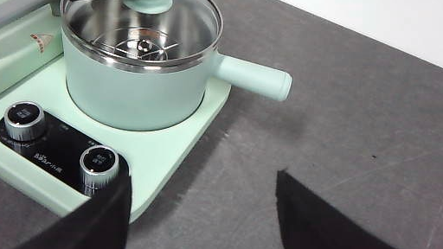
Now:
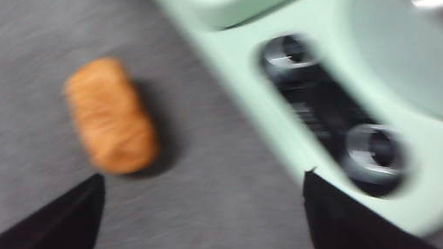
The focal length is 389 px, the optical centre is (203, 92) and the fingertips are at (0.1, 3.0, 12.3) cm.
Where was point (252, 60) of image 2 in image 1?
out of view
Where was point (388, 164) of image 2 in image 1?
[108, 167]
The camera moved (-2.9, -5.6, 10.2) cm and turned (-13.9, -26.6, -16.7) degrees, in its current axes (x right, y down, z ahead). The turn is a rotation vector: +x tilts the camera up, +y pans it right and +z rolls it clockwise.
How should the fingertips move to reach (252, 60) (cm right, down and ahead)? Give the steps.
Match in image 1: out of view, so can't triangulate
Depth by eye ≈ 29.6 cm
Right of the camera = (x - centre x) × depth / focal length = (252 - 203) × 29.6 / 389 = 3.7 cm
Down from the camera = (y - centre y) × depth / focal length = (60 - 92) × 29.6 / 389 = -2.4 cm
Offset = (right, down, depth) - fingertips = (3.7, -2.4, 29.6) - (0.1, 3.0, 12.3) = (3.6, -5.4, 17.3) cm
If I closed now, would that point be between the fingertips? no
